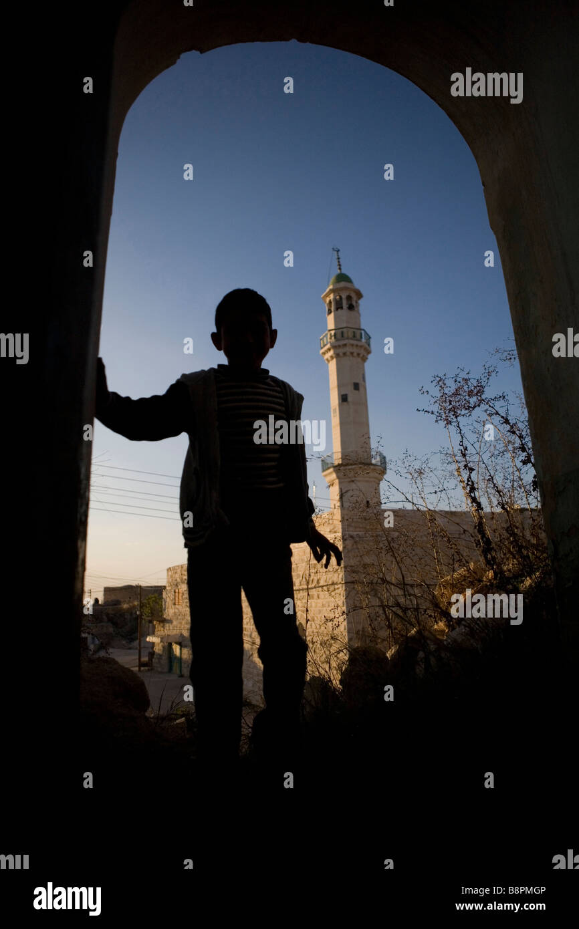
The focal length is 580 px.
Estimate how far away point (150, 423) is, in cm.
153.9
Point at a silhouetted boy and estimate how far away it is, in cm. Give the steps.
Location: (237, 526)
Endpoints: (222, 299), (255, 741)
Span in the image = √((255 - 222)² + (741 - 299)²) = 443 px
Actual span ≈ 120.9 cm
Depth = focal length × actual span / span in the image = 580 × 120.9 / 443 = 158.3 cm
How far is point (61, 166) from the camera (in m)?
1.139
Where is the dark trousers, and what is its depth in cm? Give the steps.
Location: (228, 636)
Endpoints: (237, 755), (243, 531)
Span in the image = √((243 - 237)² + (755 - 531)²) = 224 px
Actual span ≈ 59.4 cm
Depth = focal length × actual span / span in the image = 580 × 59.4 / 224 = 153.8 cm
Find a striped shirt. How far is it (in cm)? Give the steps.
Location: (240, 446)
Endpoints: (245, 379), (253, 509)
Span in the image = √((253 - 245)² + (509 - 379)²) = 130 px
Actual span ≈ 37.0 cm
Depth = focal length × actual span / span in the image = 580 × 37.0 / 130 = 165.1 cm
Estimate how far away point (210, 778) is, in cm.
138.4
